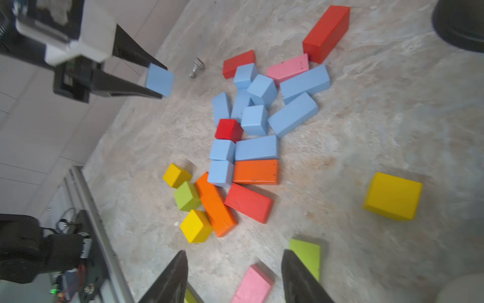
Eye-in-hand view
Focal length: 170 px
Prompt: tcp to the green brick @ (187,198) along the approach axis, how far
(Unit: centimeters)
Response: 13.9

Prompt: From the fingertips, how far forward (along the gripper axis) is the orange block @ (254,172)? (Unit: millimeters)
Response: 137

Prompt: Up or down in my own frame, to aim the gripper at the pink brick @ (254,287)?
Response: down

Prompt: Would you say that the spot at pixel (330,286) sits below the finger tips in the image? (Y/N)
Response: Y

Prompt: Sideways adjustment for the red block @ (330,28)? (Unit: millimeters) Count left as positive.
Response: -127

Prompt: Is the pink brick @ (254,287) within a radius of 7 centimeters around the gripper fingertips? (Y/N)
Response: N

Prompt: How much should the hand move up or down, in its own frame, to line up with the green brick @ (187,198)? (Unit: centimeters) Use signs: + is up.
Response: -7.1

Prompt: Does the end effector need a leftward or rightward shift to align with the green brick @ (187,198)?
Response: left

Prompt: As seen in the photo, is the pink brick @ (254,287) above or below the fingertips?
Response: below

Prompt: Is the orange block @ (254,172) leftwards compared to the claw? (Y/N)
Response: N

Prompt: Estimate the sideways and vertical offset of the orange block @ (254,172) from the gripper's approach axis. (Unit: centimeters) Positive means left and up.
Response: -2.5, -2.8

